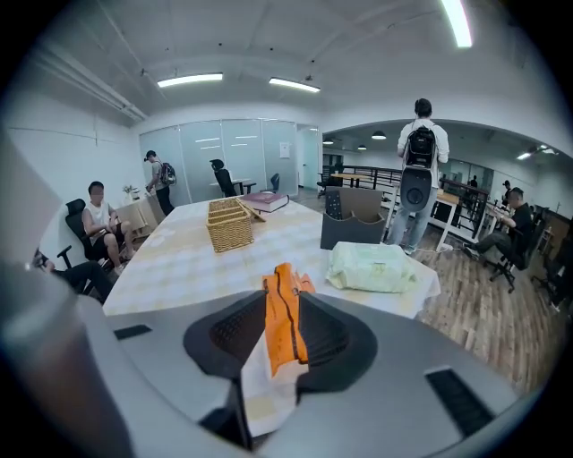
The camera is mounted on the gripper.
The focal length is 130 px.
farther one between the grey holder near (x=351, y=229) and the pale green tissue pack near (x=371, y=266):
the grey holder
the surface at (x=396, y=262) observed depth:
207 mm
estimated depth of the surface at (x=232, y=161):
3274 mm
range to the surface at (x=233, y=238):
377 mm
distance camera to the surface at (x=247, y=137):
3216 mm
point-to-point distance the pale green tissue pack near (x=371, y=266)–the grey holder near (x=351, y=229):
126 mm
